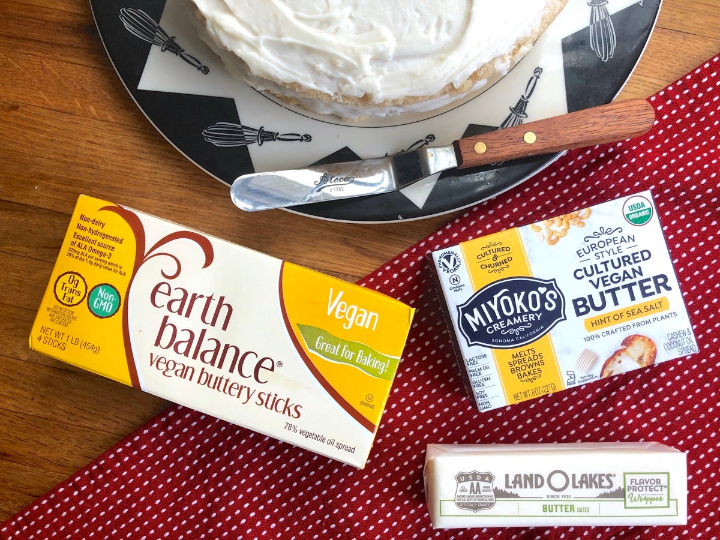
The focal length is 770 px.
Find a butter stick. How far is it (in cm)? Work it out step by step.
Location: (555, 485)
Edges: (425, 485), (684, 485)
Span in the image = 684 - 425 = 259 px
Real span ≈ 12.1 cm
Distance = focal length × real span / span in the image = 770 × 12.1 / 259 = 36.0 cm
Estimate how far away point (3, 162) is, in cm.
37.7
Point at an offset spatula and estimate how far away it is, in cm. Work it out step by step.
Location: (443, 157)
Edges: (233, 200), (654, 114)
Span in the image = √((654 - 233)² + (200 - 114)²) = 430 px
Real span ≈ 19.4 cm
Distance = focal length × real span / span in the image = 770 × 19.4 / 430 = 34.7 cm
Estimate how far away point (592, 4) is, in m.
0.35
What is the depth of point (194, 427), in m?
0.38
